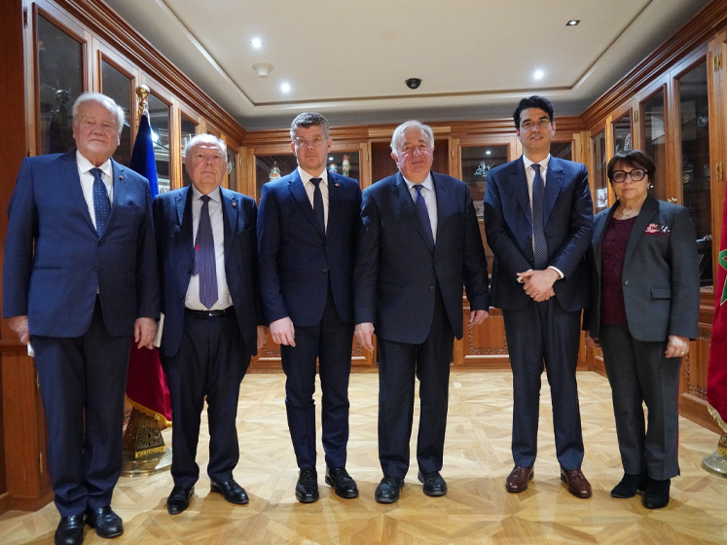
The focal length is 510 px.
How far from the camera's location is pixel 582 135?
16.8 ft

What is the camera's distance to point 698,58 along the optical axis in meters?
3.20

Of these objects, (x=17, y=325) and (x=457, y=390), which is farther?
(x=457, y=390)

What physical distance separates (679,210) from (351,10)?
2269 millimetres

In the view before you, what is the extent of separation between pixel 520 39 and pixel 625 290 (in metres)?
2.45

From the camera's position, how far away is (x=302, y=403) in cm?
211

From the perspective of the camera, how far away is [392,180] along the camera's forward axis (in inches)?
85.1

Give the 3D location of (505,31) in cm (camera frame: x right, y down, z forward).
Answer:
(99, -168, 361)

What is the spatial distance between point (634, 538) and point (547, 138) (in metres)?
1.54

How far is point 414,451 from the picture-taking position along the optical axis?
2757 mm

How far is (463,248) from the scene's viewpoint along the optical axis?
7.15ft

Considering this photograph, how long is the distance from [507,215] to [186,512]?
179 cm

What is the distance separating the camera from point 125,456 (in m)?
2.56

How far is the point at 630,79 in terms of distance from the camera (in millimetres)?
4016

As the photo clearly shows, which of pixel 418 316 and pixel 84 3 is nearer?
pixel 418 316

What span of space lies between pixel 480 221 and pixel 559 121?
4.00 ft

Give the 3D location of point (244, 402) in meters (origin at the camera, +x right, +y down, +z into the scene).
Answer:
(-0.92, 1.01, 3.95)

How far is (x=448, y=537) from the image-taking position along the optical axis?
1.80 m

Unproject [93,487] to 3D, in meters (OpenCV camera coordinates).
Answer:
(-1.00, 0.79, 1.87)

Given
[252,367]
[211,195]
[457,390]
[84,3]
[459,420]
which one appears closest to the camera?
[211,195]

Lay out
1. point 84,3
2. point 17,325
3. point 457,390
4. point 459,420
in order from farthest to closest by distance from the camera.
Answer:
point 457,390 > point 459,420 > point 84,3 > point 17,325

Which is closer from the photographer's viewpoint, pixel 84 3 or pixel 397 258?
pixel 397 258

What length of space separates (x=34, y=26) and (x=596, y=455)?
334 centimetres
